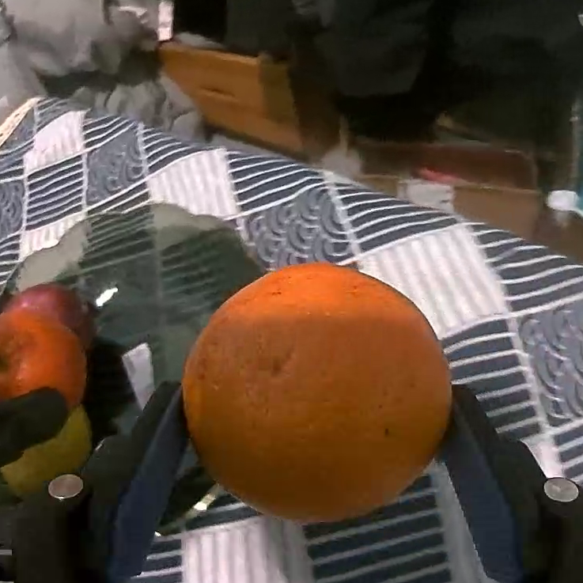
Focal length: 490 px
Taking the top-left corner as the origin, which would have the maximum y pixel coordinate, the yellow fruit seen at (58, 456) or the red apple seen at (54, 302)? -> The yellow fruit.
If the photo is trimmed a little at a time from the bottom, which of the yellow fruit seen at (58, 456) or the red apple gets cut off first? -> The yellow fruit.
Say the red apple is blown rightward. Does it drift toward the middle or the edge of the image? -> The middle.
In a copy of this image mirrored top-to-bottom, is the orange seen at (317, 380) to the right or left of the red apple? -> Right.
A hand reaching in from which edge of the photo is more likely to knock the yellow fruit seen at (58, 456), left or right? -> Left.
If the two were slid sideways, each keeping its distance from the camera, until they overlapped in the picture, which of the orange seen at (317, 380) or the red apple would be on top? -> The orange.
